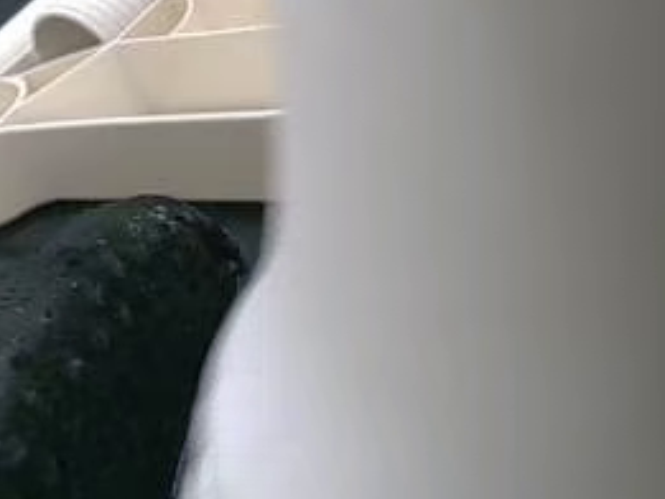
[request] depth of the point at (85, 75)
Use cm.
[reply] Approximately 40.4 cm.
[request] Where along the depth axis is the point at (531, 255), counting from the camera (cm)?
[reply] Estimated at 9.1 cm.
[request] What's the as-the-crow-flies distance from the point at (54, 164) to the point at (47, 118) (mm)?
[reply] Just about 23 mm.
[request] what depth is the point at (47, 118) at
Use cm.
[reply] The depth is 40.1 cm.
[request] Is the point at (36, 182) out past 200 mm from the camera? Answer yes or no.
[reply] Yes
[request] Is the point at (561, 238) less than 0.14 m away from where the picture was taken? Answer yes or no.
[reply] Yes
